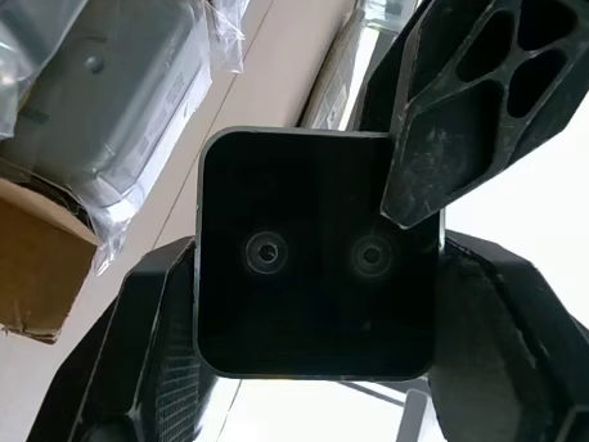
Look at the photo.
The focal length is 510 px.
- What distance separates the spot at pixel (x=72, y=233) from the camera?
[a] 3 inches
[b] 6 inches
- a
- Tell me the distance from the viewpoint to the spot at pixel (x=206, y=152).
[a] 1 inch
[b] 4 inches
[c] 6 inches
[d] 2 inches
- b
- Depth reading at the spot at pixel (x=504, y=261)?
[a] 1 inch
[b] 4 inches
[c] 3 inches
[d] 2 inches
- c
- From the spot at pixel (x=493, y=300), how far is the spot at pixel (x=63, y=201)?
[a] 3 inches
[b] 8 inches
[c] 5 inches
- a
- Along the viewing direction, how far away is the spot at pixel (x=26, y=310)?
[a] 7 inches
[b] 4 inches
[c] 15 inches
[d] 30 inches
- b
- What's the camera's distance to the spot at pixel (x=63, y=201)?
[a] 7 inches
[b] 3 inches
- b
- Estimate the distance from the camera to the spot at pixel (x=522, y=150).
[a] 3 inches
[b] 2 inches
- a
